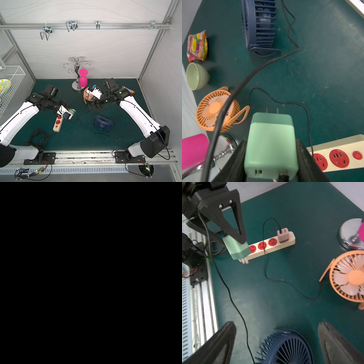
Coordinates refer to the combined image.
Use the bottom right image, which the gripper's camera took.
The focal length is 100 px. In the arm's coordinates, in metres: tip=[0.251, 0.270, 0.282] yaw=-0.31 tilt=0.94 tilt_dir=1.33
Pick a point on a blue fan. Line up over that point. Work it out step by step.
Blue fan: pixel (285, 348)
Spot straight below the gripper: (283, 327)
Gap right in the picture ≈ 0.005 m
Gap up in the picture ≈ -0.041 m
Picture right, in the arm's axes = (cos(yaw), sin(yaw)) = (cos(-0.31), sin(-0.31)) = (0.952, -0.305)
Picture up, in the arm's axes = (-sin(yaw), cos(yaw)) = (0.305, 0.952)
Move = gap right × picture right + gap up × picture up = 0.005 × (0.952, -0.305) + (-0.041) × (0.305, 0.952) = (-0.008, -0.041) m
Goal = tip + move = (0.251, 0.270) + (-0.008, -0.041) = (0.243, 0.229) m
Length of the move = √((-0.008)² + (-0.041)²) = 0.042 m
Lined up already (within 0.02 m)? 0.042 ≥ 0.02, so no
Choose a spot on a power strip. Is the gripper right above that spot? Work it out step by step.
Power strip: pixel (291, 239)
Spot straight below the gripper: (283, 327)
Gap right in the picture ≈ 0.045 m
Gap up in the picture ≈ 0.300 m
Picture right, in the arm's axes = (cos(yaw), sin(yaw)) = (cos(-0.31), sin(-0.31)) = (0.952, -0.305)
Picture up, in the arm's axes = (-sin(yaw), cos(yaw)) = (0.305, 0.952)
Move = gap right × picture right + gap up × picture up = 0.045 × (0.952, -0.305) + 0.300 × (0.305, 0.952) = (0.134, 0.272) m
Goal = tip + move = (0.251, 0.270) + (0.134, 0.272) = (0.385, 0.542) m
Length of the move = √(0.134² + 0.272²) = 0.303 m
Lined up (within 0.02 m)? 0.303 ≥ 0.02, so no
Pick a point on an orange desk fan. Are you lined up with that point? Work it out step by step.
Orange desk fan: pixel (359, 276)
Spot straight below the gripper: (283, 327)
Gap right in the picture ≈ 0.209 m
Gap up in the picture ≈ 0.114 m
Picture right, in the arm's axes = (cos(yaw), sin(yaw)) = (cos(-0.31), sin(-0.31)) = (0.952, -0.305)
Picture up, in the arm's axes = (-sin(yaw), cos(yaw)) = (0.305, 0.952)
Move = gap right × picture right + gap up × picture up = 0.209 × (0.952, -0.305) + 0.114 × (0.305, 0.952) = (0.234, 0.045) m
Goal = tip + move = (0.251, 0.270) + (0.234, 0.045) = (0.485, 0.315) m
Length of the move = √(0.234² + 0.045²) = 0.238 m
Lined up (within 0.02 m)? 0.238 ≥ 0.02, so no
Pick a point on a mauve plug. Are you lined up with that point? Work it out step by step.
Mauve plug: pixel (282, 236)
Spot straight below the gripper: (283, 327)
Gap right in the picture ≈ 0.008 m
Gap up in the picture ≈ 0.283 m
Picture right, in the arm's axes = (cos(yaw), sin(yaw)) = (cos(-0.31), sin(-0.31)) = (0.952, -0.305)
Picture up, in the arm's axes = (-sin(yaw), cos(yaw)) = (0.305, 0.952)
Move = gap right × picture right + gap up × picture up = 0.008 × (0.952, -0.305) + 0.283 × (0.305, 0.952) = (0.094, 0.267) m
Goal = tip + move = (0.251, 0.270) + (0.094, 0.267) = (0.345, 0.537) m
Length of the move = √(0.094² + 0.267²) = 0.283 m
Lined up (within 0.02 m)? 0.283 ≥ 0.02, so no
